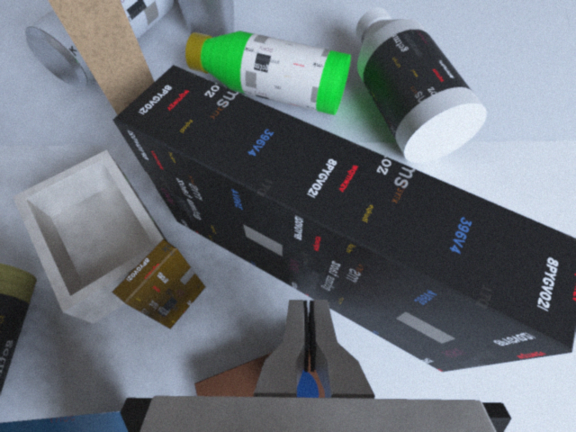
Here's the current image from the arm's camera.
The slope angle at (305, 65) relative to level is 29°.
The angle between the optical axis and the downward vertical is 28°.
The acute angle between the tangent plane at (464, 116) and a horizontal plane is 90°.
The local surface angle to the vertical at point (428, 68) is 80°.
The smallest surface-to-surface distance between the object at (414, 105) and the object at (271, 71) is 0.6 centimetres.
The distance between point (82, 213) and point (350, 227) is 19.9 centimetres.
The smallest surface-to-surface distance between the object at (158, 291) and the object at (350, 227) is 2.7 centimetres.
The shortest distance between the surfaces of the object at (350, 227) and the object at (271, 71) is 7.9 centimetres.
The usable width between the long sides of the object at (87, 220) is 4.9 centimetres.
